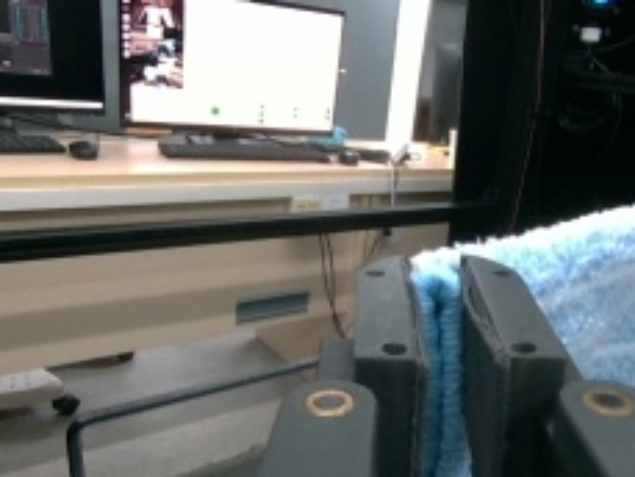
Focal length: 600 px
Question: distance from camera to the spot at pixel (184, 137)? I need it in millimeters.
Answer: 1742 millimeters

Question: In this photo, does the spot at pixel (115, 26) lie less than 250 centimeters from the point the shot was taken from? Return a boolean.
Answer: true

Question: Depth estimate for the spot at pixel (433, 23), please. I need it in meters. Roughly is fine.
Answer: 5.23 meters

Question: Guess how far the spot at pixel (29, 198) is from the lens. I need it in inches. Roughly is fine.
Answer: 47 inches

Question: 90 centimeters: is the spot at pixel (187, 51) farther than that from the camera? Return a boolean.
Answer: true

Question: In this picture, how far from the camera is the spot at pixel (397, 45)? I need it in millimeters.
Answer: 5217 millimeters

